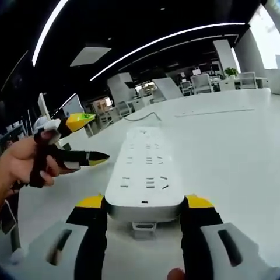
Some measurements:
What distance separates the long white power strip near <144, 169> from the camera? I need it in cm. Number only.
13
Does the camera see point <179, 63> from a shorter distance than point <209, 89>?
no
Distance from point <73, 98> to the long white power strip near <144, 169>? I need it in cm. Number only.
264
